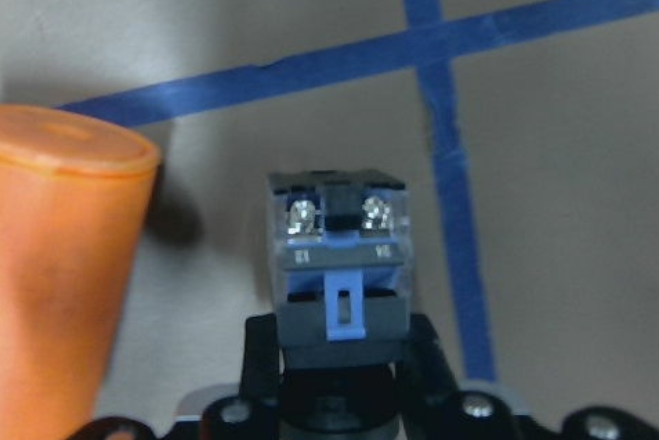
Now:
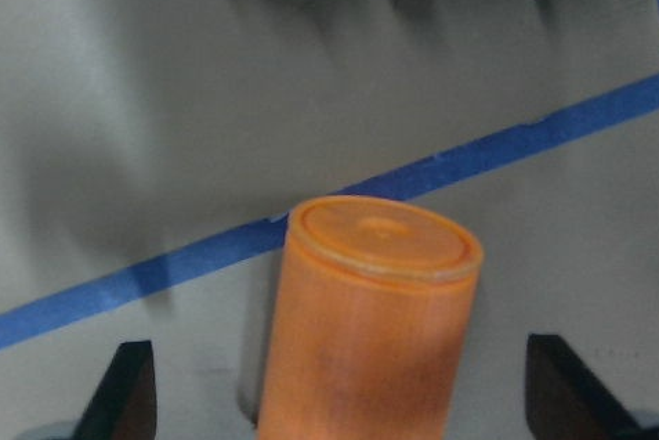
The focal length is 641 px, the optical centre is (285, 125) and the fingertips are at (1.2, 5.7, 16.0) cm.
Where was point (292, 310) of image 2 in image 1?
out of view
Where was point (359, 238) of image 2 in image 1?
[32, 133]
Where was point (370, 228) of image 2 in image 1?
[50, 129]
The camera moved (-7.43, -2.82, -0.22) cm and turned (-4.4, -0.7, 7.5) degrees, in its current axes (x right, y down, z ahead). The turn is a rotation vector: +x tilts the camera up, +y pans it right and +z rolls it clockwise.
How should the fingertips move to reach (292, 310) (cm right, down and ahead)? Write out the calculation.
Same point in image 1: out of view, so can't triangulate
Depth by eye ≈ 14.9 cm
Right of the camera = (x - centre x) * depth / focal length = (292 - 285) * 14.9 / 641 = 0.2 cm
Down from the camera = (y - centre y) * depth / focal length = (310 - 125) * 14.9 / 641 = 4.3 cm
From the fingertips = (right, down, depth) - fingertips = (0.2, 4.3, 14.9) - (1.2, 5.7, 16.0) = (-1.0, -1.4, -1.1) cm
If I closed now, would that point be between the fingertips? maybe
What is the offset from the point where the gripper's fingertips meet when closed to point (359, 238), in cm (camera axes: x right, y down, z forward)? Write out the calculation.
Same point in image 1: (32, 133)
Lens distortion: small
Corrected for the turn = (32, 133) rotated by (4.4, 0.7, -7.5) degrees = (41, 116)
Shift in x = 41 - 359 = -318 px
Pixels from centre = 41 - 285 = -244 px
Depth = (focal length * move right - pixels from centre * move ahead) / shift = (641 * (-7.43) - (-244) * (-0.22)) / (-318) = (-4762.63 - 53.68) / (-318) = -4816.31 / (-318) = 15.1 cm
Right of the camera = (x - centre x) * depth / focal length = (359 - 285) * 15.1 / 641 = 1.7 cm
Down from the camera = (y - centre y) * depth / focal length = (238 - 125) * 15.1 / 641 = 2.7 cm
From the fingertips = (right, down, depth) - fingertips = (1.7, 2.7, 15.1) - (1.2, 5.7, 16.0) = (0.5, -3.0, -0.9) cm
If I closed now, would that point be between the fingertips? no
